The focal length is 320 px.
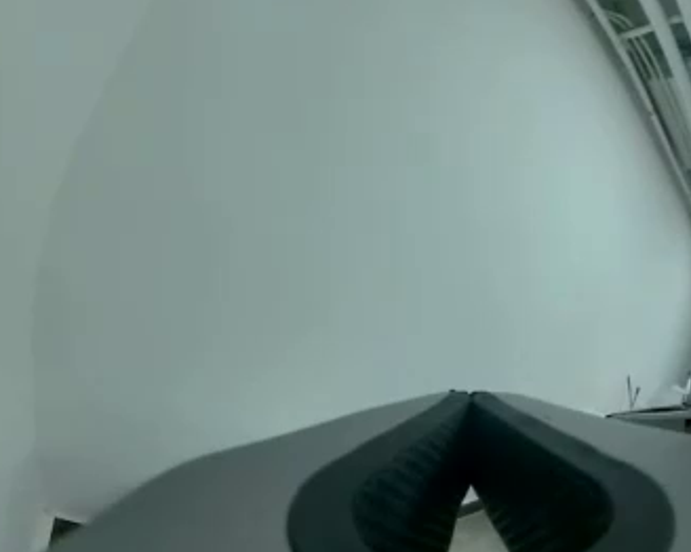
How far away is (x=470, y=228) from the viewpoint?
1169 mm

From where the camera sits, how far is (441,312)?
3.950ft

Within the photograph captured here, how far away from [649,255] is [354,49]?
9.463 feet

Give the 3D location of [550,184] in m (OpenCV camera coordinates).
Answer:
(0.983, -0.450, 1.285)

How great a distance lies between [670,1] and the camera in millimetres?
846

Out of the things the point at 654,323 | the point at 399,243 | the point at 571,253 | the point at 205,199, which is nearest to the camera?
the point at 205,199

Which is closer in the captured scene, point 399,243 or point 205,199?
point 205,199

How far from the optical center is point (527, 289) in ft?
4.47

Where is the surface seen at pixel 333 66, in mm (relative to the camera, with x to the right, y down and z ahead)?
(-75, -615, 868)

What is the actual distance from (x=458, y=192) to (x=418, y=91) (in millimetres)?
403

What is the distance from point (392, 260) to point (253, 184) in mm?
493

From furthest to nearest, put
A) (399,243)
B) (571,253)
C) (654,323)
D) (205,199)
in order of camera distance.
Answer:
(654,323) → (571,253) → (399,243) → (205,199)

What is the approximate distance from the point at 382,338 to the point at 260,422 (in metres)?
0.48

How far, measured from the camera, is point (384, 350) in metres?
1.15

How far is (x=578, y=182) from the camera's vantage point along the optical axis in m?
1.36

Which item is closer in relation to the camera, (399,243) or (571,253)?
(399,243)

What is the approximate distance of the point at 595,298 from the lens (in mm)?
1643

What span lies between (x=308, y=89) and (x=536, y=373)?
1.72m

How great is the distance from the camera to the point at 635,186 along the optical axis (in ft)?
5.34

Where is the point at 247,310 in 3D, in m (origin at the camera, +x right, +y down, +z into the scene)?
(-0.279, 0.099, 0.963)

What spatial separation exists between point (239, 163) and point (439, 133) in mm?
666

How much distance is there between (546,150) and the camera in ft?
4.03

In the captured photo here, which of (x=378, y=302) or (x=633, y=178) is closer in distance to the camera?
(x=378, y=302)
